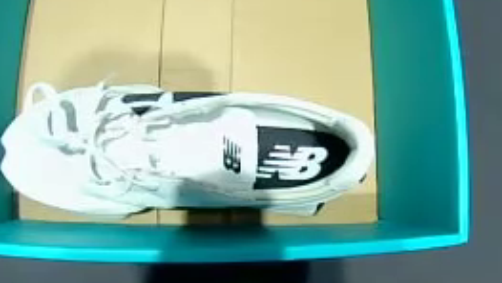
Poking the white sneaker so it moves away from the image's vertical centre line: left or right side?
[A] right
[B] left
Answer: A
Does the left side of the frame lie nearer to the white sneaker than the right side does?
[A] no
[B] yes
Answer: B
